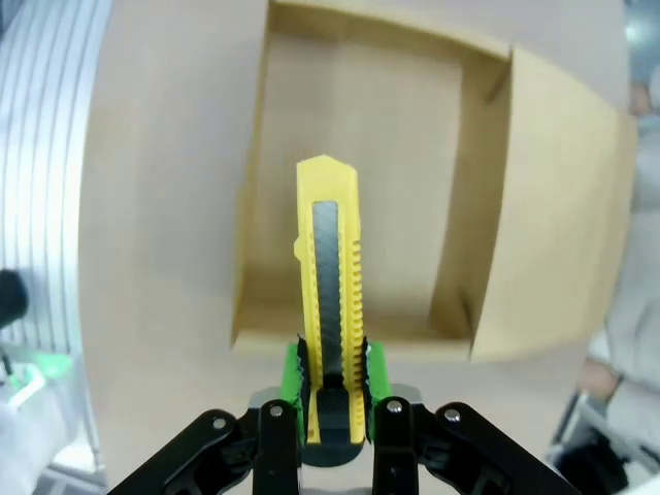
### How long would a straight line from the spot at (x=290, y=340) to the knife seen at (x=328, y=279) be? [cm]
Around 13.0 centimeters.

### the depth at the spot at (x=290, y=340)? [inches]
It's about 10.1 inches away.

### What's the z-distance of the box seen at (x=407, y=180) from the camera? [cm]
Roughly 33.2 centimeters from the viewpoint.

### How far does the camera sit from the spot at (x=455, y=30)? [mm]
It's 228 millimeters away.

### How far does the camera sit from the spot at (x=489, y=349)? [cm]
28.0 centimeters from the camera.

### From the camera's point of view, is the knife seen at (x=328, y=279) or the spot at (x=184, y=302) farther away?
Looks like the spot at (x=184, y=302).

